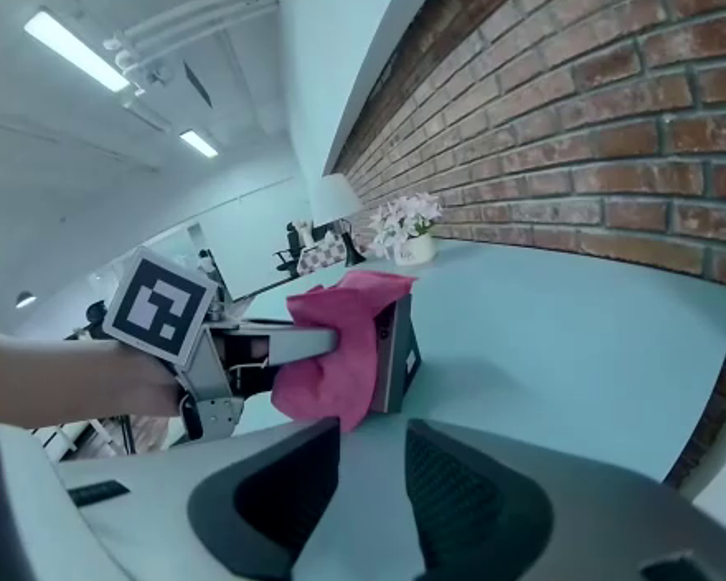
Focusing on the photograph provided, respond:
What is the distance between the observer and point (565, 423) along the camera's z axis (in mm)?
153

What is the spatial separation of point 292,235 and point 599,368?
458.7 centimetres

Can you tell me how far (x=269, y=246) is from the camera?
4.498 meters

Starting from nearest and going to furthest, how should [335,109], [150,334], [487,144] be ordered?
[150,334], [487,144], [335,109]

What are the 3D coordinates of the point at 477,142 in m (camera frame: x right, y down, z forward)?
(0.284, -0.373, 0.531)

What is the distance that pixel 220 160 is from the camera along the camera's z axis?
388.8cm

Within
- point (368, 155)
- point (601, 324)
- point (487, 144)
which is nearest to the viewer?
point (601, 324)

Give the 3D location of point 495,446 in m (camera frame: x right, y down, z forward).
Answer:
(0.045, 0.054, 0.070)

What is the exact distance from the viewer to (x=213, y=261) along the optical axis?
4325 millimetres

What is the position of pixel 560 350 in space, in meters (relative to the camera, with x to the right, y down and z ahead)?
(0.215, 0.066, 0.221)

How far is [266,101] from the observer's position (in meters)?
2.826

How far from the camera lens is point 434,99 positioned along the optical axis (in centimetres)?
59.5

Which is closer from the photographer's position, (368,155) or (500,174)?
(500,174)

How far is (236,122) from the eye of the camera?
3.187 m

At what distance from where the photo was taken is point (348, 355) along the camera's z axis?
23.4 centimetres

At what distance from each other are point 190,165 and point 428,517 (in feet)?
17.778

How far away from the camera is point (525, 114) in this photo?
37.0 cm

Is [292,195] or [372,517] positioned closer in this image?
[372,517]

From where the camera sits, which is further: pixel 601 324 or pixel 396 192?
pixel 396 192

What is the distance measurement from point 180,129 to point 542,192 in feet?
12.050

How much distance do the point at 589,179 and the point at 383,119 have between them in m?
0.880

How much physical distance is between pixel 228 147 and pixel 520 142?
4.980 m

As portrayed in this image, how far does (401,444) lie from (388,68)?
1075mm
